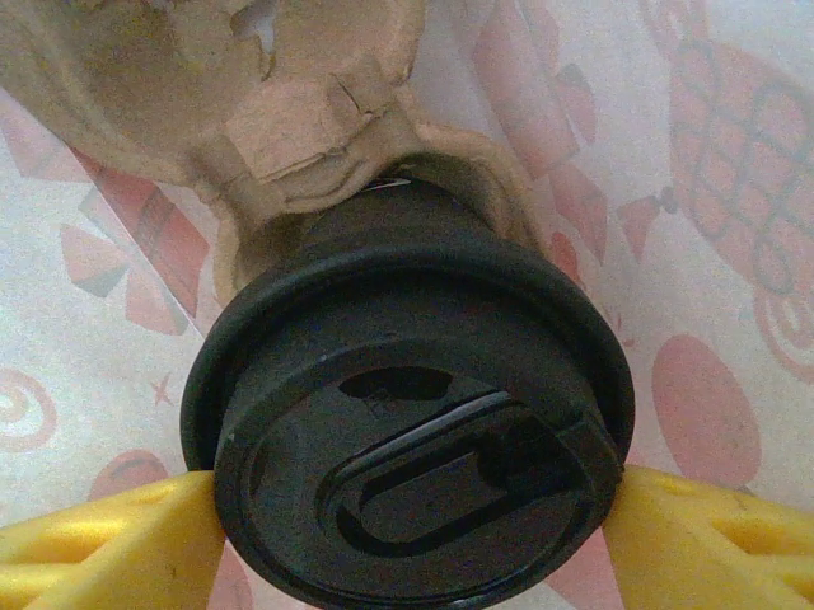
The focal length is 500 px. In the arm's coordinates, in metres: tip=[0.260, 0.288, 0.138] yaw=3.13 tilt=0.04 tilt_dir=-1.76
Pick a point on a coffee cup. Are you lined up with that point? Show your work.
Coffee cup: at (407, 381)
Where the gripper would land: (414, 493)
Error right in the picture: about 0.000 m
Error up in the picture: about 0.027 m
Picture right, in the arm's axes = (cos(yaw), sin(yaw)) = (cos(3.13), sin(3.13)) = (-1.000, 0.012)
Picture up, in the arm's axes = (-sin(yaw), cos(yaw)) = (-0.012, -1.000)
Move = error right * picture right + error up * picture up = 0.000 * (-1.000, 0.012) + 0.027 * (-0.012, -1.000) = (0.000, -0.027) m
Goal = tip + move = (0.260, 0.288) + (0.000, -0.027) = (0.260, 0.261) m
Distance to move = sqrt(0.000^2 + (-0.027)^2) = 0.027 m
Lined up (within 0.02 m)? 0.027 >= 0.02, so no
